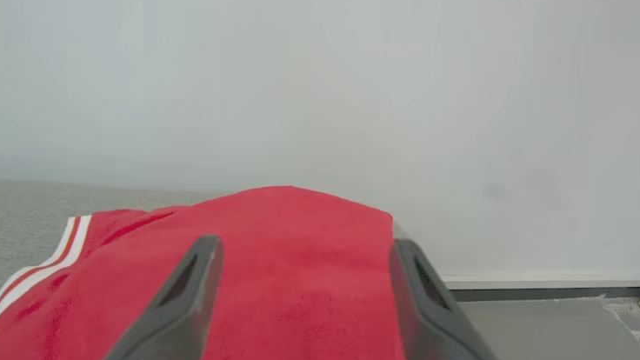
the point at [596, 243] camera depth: 30.6 inches
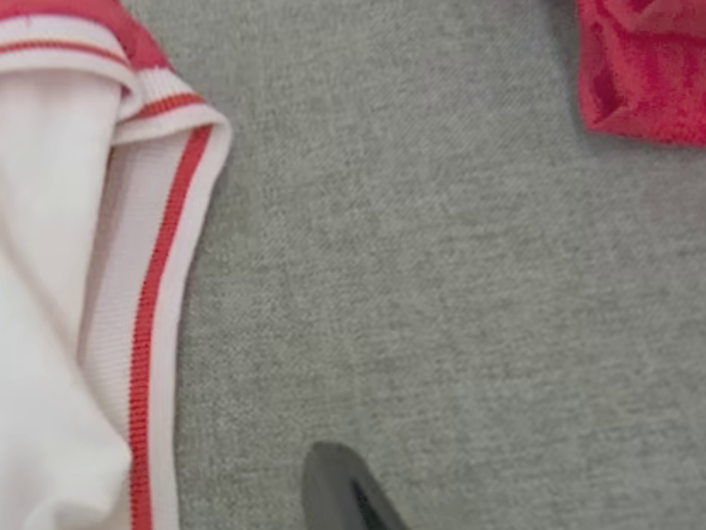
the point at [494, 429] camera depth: 5.5 inches
